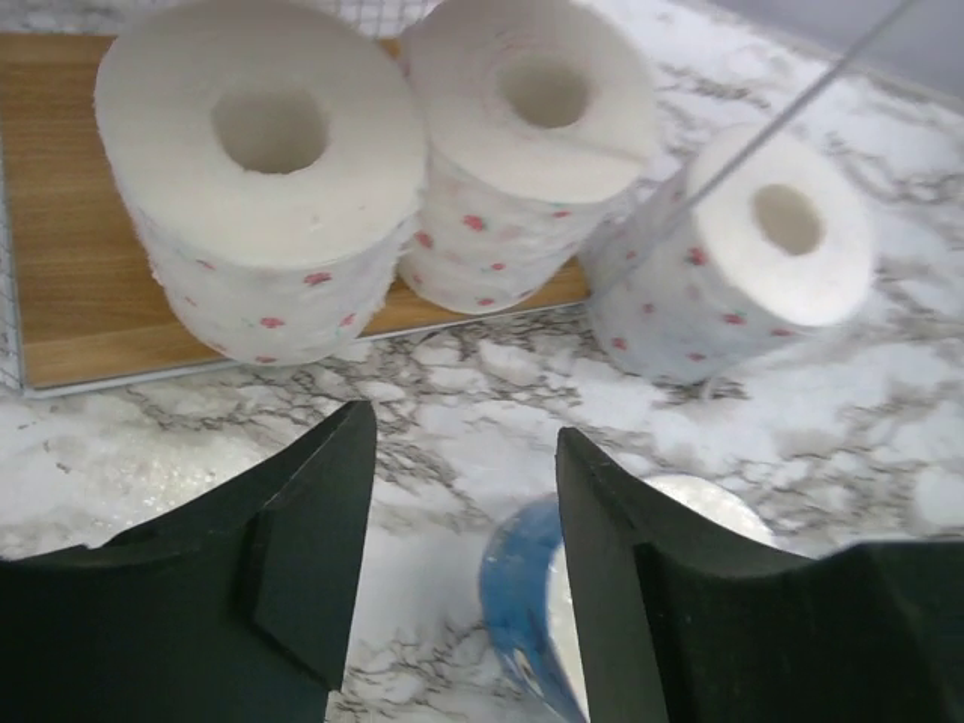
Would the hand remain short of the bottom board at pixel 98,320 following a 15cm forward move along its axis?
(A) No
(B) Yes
A
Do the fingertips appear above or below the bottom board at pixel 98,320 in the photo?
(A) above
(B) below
B
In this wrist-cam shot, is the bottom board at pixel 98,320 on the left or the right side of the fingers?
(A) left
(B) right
A
